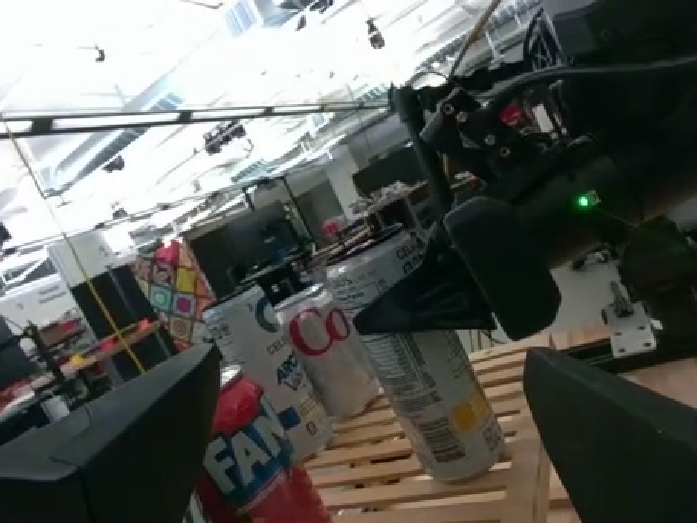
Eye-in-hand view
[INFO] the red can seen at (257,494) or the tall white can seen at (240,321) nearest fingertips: The red can.
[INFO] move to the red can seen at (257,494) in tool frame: Left 4.8 cm, down 14.1 cm and forward 11.1 cm.
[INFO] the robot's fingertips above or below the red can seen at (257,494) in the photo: Above.
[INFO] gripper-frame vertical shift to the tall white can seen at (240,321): Down 11.7 cm.
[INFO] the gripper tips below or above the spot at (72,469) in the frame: Above.
